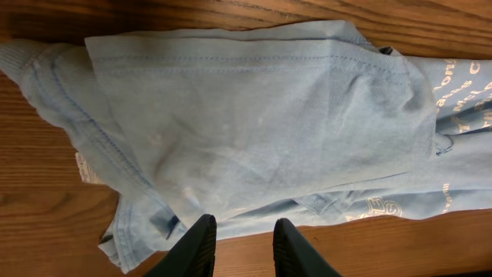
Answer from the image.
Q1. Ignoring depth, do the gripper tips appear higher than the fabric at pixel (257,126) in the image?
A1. no

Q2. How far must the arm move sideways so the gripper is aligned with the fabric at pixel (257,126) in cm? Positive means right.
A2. 0.7

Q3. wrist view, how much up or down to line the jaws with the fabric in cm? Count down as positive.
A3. -1.0

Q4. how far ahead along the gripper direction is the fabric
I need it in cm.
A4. 7.5

